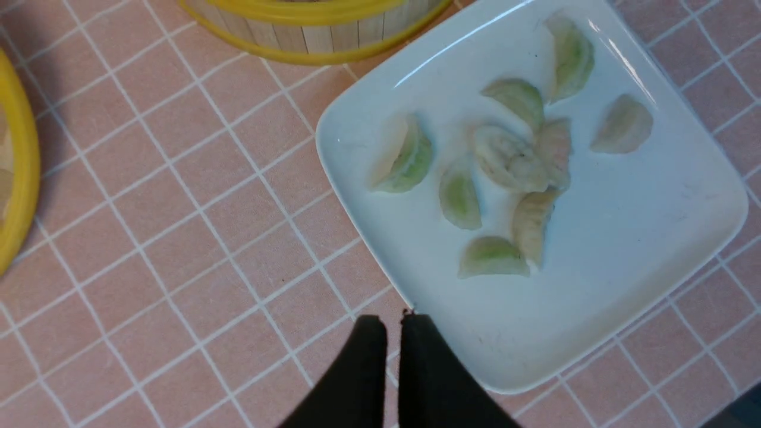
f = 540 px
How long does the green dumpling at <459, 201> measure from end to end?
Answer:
5 cm, roughly.
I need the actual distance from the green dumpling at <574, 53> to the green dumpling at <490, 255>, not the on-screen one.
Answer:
~15 cm
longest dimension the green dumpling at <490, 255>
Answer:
Approximately 4 cm.
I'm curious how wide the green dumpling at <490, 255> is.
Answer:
About 3 cm.
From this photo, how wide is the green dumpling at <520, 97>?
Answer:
Looks like 2 cm.
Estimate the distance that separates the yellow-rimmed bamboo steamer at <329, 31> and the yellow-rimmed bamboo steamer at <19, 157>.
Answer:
It's about 21 cm.
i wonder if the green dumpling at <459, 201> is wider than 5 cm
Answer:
no
